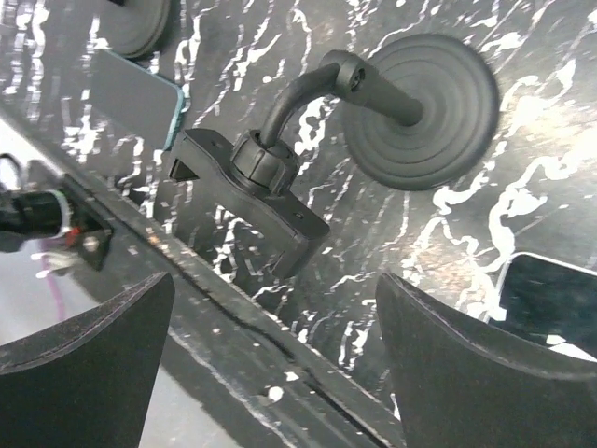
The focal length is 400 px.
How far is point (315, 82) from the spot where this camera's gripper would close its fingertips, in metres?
0.08

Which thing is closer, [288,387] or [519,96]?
[519,96]

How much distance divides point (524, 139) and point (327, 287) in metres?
0.19

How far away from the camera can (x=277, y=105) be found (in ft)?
0.51

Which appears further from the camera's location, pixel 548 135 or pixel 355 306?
pixel 355 306

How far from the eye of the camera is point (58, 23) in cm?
50.4

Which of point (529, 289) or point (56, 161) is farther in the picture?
point (56, 161)

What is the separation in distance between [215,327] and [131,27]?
0.33 metres

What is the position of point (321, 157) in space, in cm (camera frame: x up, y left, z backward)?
(5.7, -1.9, -35.1)

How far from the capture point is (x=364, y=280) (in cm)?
34.4

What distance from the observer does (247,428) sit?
0.42 metres

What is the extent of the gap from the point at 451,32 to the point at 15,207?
49.0cm

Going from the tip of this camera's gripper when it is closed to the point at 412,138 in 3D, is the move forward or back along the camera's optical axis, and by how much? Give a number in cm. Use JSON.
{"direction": "forward", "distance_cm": 14.8}

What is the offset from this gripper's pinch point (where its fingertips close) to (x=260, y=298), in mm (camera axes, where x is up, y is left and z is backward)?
(-52, 29, -249)

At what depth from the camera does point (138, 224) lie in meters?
0.47

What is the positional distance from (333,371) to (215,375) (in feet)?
0.47

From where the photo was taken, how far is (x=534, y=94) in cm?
27.2

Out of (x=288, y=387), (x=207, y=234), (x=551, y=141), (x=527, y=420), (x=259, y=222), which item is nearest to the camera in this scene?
(x=527, y=420)

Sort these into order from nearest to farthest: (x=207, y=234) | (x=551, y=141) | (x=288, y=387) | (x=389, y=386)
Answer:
(x=551, y=141)
(x=389, y=386)
(x=288, y=387)
(x=207, y=234)

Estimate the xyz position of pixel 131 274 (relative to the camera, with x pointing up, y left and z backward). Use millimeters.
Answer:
(-63, 208, -490)

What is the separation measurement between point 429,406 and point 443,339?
0.02 metres

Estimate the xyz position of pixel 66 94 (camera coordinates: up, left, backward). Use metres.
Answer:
(0.169, 0.304, -0.512)

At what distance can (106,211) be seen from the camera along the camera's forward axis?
499mm

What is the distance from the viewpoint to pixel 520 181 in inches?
11.10

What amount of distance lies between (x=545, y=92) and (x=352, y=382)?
269mm

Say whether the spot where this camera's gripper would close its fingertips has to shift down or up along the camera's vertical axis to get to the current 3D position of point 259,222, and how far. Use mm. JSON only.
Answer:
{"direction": "up", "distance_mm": 22}

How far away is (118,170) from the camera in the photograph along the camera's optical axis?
1.569 feet
